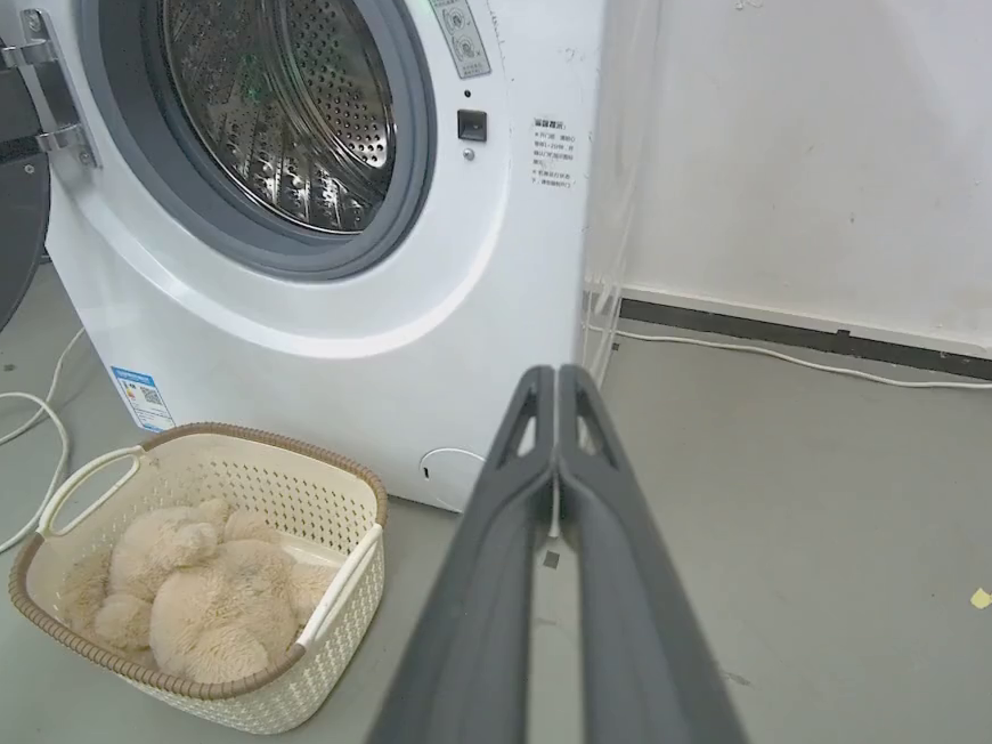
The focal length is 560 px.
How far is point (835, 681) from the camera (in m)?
0.556
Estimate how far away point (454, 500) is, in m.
0.654
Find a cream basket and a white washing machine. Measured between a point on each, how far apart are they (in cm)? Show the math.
Cream basket: pixel (275, 476), depth ≈ 61.7 cm
White washing machine: pixel (325, 142), depth ≈ 51.8 cm
Gap in the image plane ≈ 34.7 cm
Depth gap = 61.7 - 51.8 = 9.9 cm
Distance = √(gap in the image plane² + depth gap²) = √(34.7² + 9.9²) = 36.1 cm
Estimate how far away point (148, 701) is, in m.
0.517
